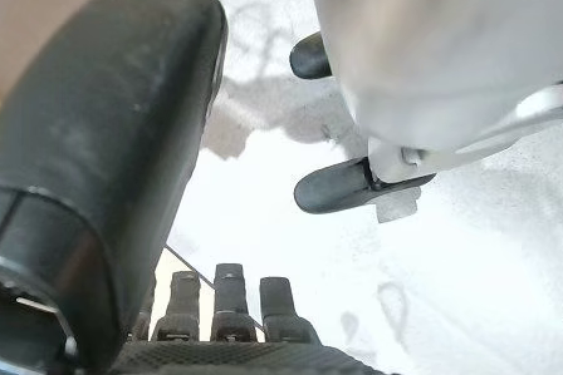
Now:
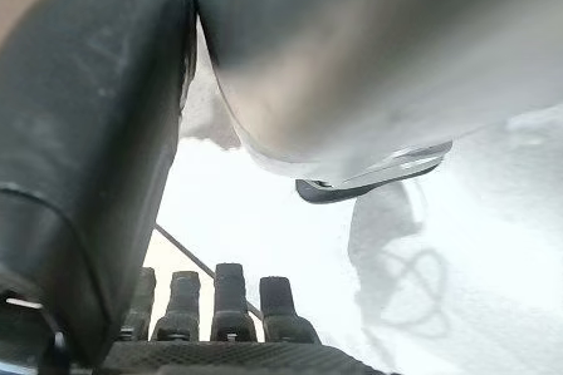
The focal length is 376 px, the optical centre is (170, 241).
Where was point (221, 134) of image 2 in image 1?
[221, 144]
